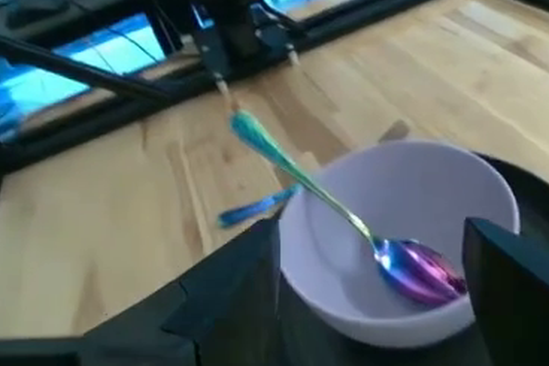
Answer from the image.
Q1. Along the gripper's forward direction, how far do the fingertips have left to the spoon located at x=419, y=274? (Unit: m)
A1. 0.183 meters

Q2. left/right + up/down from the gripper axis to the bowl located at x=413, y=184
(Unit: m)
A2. right 0.050 meters; down 0.092 meters

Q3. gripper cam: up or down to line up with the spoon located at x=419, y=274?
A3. down

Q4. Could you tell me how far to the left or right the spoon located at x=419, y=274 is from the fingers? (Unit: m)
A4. right 0.048 meters

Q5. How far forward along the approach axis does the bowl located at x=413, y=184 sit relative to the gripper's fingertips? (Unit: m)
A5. 0.238 meters

